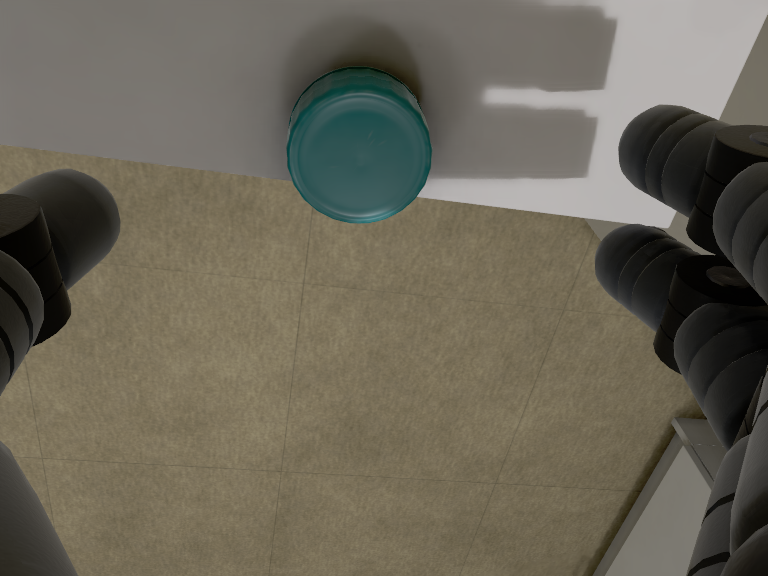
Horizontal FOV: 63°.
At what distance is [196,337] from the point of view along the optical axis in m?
1.181

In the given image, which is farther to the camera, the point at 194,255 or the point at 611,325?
the point at 611,325

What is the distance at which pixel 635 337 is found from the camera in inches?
49.65

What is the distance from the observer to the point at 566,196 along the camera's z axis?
0.774ft

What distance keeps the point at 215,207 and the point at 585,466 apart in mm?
1023

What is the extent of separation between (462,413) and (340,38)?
3.963ft

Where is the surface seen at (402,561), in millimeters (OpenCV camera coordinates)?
(48, 704, 1617)

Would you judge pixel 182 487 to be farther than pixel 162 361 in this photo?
Yes

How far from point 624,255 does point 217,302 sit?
105.3 cm

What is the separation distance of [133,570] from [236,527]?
30.5 cm

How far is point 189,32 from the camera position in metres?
0.195

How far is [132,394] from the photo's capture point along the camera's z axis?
1.246 metres

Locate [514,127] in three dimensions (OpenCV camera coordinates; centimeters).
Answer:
(4.6, -5.6, 22.0)

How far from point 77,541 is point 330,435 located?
0.681 meters

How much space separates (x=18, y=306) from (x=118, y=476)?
142.0 centimetres

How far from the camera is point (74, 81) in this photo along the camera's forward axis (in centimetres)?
20.0

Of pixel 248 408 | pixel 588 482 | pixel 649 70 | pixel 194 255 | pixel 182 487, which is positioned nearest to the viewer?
pixel 649 70

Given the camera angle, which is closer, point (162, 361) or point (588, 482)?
point (162, 361)

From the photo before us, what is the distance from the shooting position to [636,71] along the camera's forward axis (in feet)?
0.696

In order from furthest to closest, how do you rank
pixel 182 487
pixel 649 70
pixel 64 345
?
pixel 182 487
pixel 64 345
pixel 649 70

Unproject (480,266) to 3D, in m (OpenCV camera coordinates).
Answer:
(0.175, -0.039, 1.141)

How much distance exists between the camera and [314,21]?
19.6 centimetres

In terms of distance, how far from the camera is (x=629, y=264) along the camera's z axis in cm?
15.1
